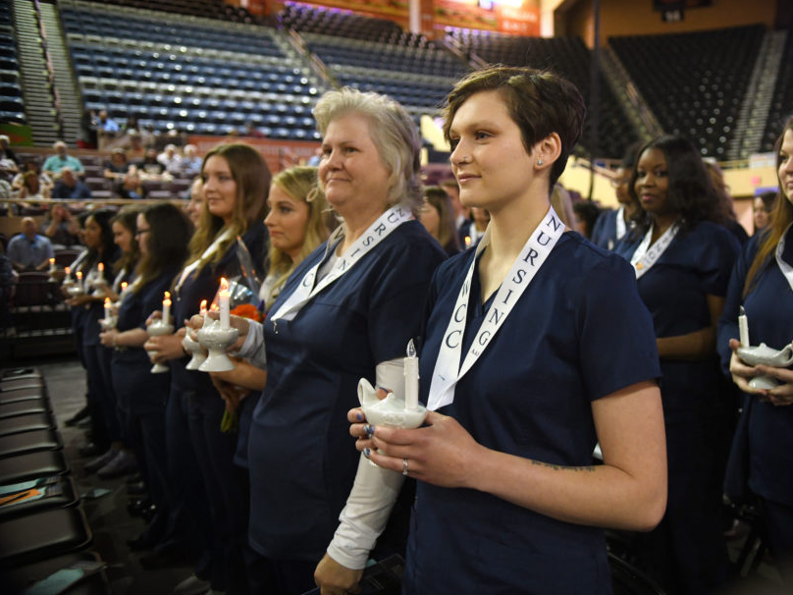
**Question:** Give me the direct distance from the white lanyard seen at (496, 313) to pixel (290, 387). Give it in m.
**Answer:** 0.65 meters.

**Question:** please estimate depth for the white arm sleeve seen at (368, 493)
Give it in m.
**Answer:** 1.38 meters.

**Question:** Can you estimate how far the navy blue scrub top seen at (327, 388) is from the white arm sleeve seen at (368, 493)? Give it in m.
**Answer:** 0.27 meters.

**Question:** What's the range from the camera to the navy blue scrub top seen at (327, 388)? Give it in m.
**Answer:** 1.53 meters.

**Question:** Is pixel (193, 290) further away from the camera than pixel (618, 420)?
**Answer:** Yep.

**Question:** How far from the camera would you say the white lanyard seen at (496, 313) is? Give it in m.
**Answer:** 1.16 meters.

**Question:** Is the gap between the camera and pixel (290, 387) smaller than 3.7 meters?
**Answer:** Yep.

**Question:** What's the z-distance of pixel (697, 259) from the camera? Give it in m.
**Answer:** 2.23 meters.

